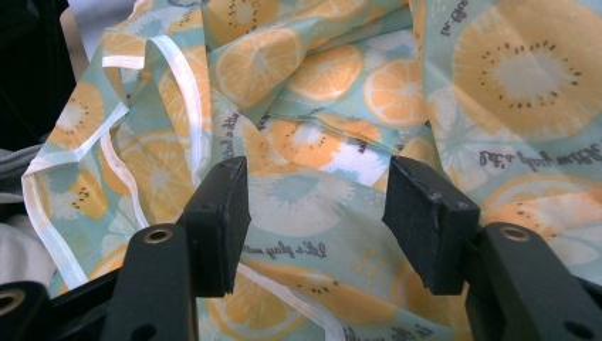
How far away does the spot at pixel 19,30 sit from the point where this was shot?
approx. 281 mm
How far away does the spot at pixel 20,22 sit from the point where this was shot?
approx. 280 mm
